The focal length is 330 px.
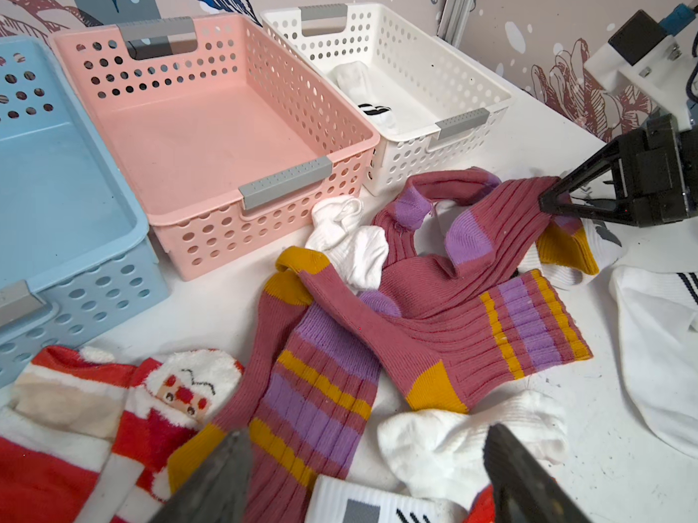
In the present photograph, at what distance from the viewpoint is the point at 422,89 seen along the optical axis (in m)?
0.508

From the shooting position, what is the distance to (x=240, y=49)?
1.486ft

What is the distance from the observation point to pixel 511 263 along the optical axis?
309 mm

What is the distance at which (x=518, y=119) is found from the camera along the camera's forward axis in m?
0.531

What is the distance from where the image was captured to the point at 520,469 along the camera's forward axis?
0.247 feet

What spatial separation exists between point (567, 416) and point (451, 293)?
0.422ft

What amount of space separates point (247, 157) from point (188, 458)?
29.7 cm

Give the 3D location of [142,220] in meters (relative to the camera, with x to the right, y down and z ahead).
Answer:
(-0.131, -0.025, 0.218)

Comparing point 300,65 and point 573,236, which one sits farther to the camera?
point 300,65

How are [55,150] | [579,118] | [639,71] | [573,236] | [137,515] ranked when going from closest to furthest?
1. [137,515]
2. [639,71]
3. [573,236]
4. [55,150]
5. [579,118]

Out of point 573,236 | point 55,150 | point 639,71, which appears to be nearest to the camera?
point 639,71

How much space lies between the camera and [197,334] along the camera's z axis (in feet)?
0.891

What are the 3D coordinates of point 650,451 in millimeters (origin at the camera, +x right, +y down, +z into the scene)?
(238, 140, 257)

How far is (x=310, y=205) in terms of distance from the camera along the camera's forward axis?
323mm

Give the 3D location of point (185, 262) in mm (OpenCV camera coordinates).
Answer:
(-129, 0, 272)

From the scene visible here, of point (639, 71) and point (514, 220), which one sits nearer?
point (639, 71)

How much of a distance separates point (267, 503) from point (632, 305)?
1.191 feet

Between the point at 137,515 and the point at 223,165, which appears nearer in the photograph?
the point at 137,515

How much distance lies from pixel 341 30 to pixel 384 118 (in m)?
0.181

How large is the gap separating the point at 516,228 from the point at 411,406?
18.6 cm

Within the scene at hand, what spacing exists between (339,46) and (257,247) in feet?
1.251

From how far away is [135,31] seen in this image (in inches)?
14.94

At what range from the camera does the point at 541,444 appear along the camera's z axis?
8.74 inches
